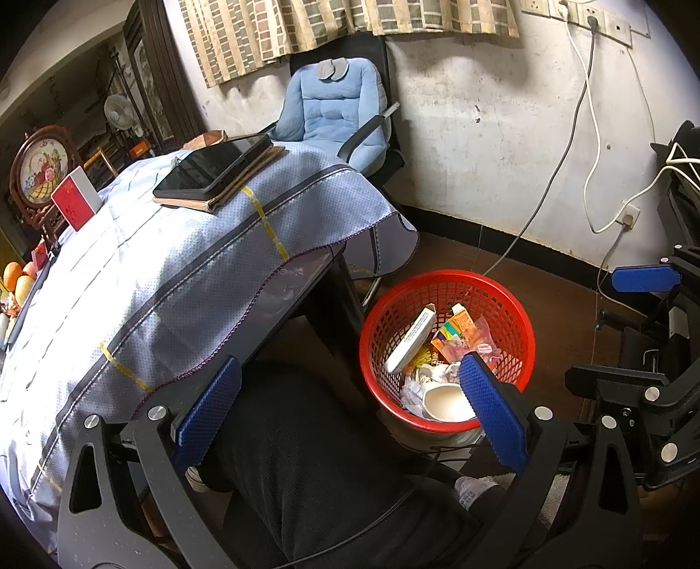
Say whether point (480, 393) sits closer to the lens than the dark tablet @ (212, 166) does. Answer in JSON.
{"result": true}
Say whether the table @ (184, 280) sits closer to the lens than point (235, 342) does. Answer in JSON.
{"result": true}
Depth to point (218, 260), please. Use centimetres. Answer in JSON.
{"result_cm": 17.3}
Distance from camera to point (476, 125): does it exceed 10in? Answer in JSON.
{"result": true}
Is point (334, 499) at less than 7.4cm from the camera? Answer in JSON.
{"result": false}
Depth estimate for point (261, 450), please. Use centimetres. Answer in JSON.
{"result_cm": 18.2}
